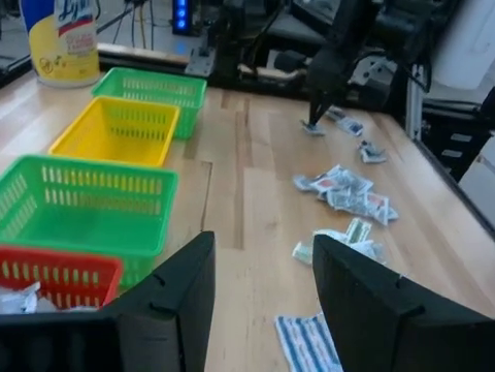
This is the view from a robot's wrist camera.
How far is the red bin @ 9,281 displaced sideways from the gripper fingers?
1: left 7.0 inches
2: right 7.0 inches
1
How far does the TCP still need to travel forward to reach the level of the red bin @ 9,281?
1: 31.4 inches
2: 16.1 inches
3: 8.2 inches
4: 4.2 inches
4
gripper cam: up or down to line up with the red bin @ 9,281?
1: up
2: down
2
